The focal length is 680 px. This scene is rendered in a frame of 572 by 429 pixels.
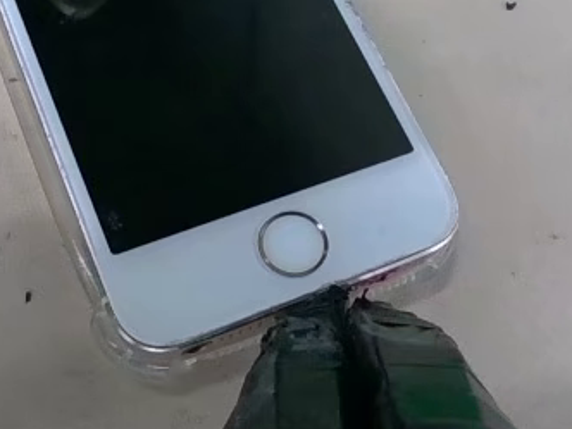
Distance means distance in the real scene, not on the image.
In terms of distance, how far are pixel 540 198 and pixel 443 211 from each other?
0.02 m

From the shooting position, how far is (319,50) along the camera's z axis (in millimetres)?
120

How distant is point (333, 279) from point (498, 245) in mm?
33

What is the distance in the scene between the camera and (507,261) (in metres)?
0.12

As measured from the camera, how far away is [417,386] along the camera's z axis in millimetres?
69

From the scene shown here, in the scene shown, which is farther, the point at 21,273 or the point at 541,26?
the point at 541,26

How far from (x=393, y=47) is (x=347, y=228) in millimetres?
41

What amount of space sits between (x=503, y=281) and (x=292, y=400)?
60mm

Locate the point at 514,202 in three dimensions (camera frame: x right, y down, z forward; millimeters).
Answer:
(40, -2, 122)

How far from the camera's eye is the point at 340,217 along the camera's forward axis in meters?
0.11

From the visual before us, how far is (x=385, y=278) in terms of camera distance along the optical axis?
0.356 feet

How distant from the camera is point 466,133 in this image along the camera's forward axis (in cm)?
12.5

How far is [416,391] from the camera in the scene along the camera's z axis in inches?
2.70

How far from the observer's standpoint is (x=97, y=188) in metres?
0.10

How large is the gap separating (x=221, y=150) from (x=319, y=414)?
5.4 cm

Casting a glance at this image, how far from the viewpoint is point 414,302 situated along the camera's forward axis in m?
0.11

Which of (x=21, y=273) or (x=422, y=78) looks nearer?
(x=21, y=273)

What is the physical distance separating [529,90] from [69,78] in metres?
0.08

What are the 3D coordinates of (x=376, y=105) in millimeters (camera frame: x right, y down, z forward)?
(15, -18, 117)

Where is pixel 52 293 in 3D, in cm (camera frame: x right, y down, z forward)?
(-3.6, 1.2, 10.4)

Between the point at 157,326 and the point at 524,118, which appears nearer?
the point at 157,326
